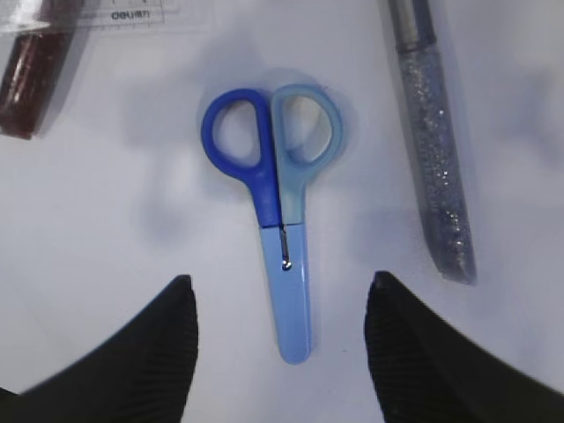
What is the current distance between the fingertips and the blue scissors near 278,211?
0.055 m
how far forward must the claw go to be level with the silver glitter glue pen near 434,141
0.053 m
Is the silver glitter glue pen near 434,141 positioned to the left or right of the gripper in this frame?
right
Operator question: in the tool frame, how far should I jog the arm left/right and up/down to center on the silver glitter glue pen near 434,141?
0.058 m to the right; 0.025 m up
